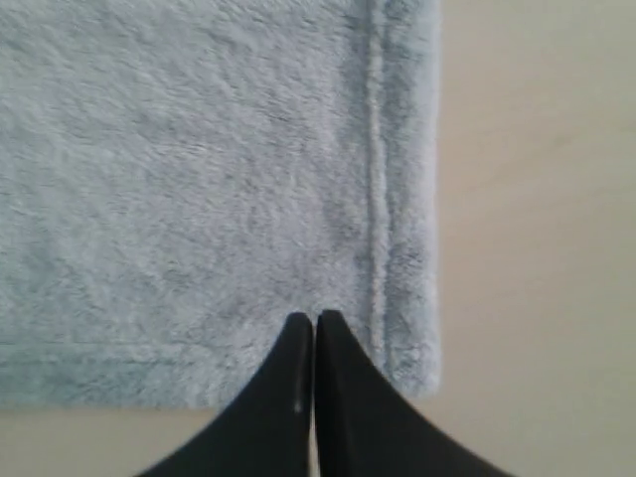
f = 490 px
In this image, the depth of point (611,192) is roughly 18.2 centimeters.
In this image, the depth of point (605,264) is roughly 18.4 centimeters.
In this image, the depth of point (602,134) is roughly 18.1 centimeters.
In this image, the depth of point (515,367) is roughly 18.8 centimeters.
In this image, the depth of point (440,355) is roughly 18.8 centimeters.
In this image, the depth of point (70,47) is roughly 17.5 centimeters.
